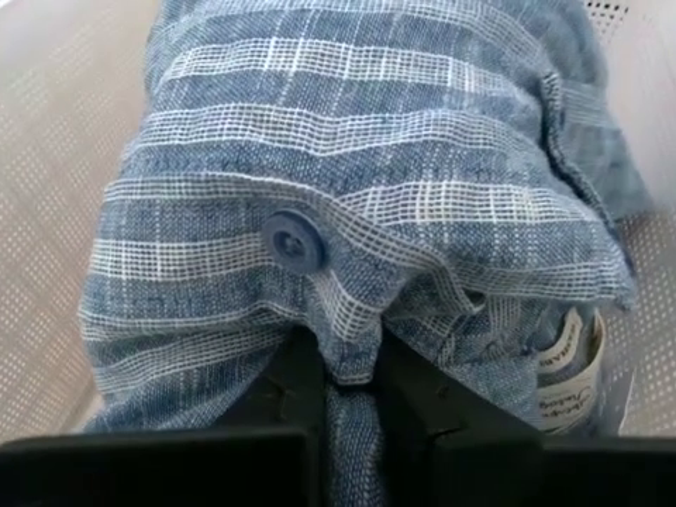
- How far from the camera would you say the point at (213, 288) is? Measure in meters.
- 0.087 meters
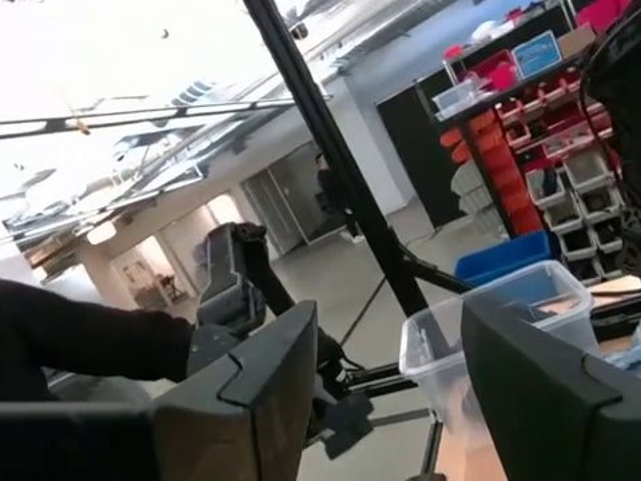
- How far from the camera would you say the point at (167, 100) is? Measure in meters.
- 4.527 meters
